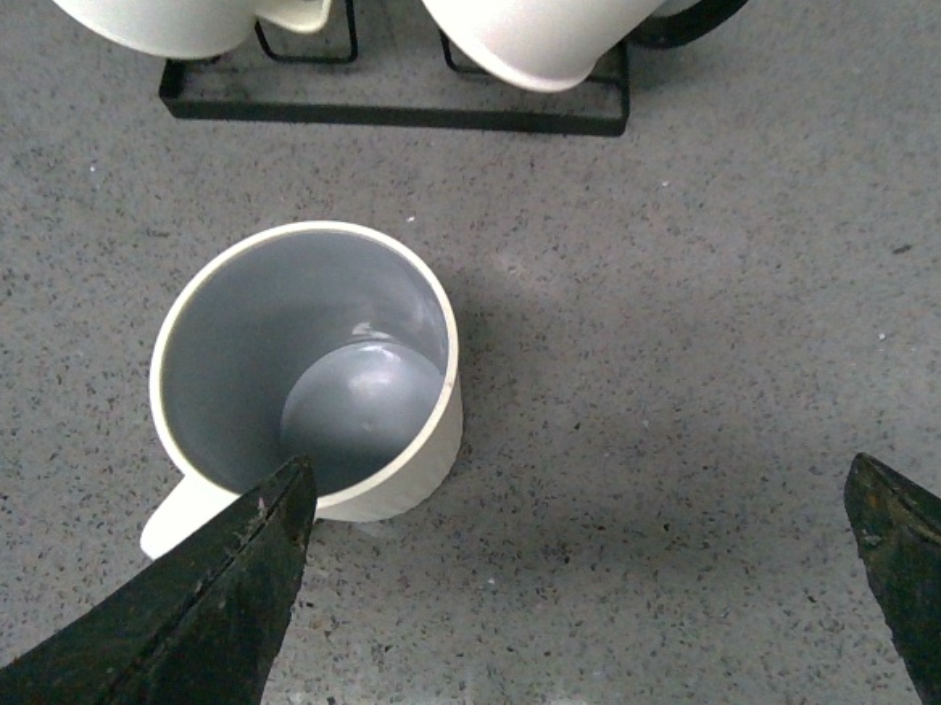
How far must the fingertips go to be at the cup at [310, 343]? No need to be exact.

I estimate 18 cm.

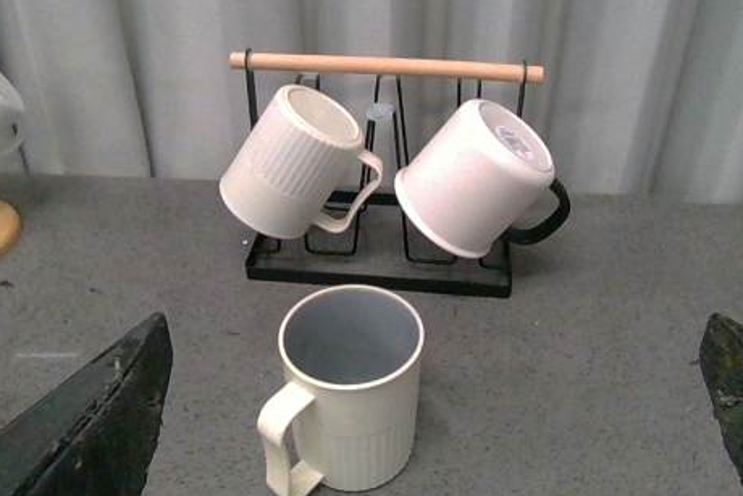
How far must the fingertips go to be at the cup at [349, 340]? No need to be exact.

I estimate 33 cm.

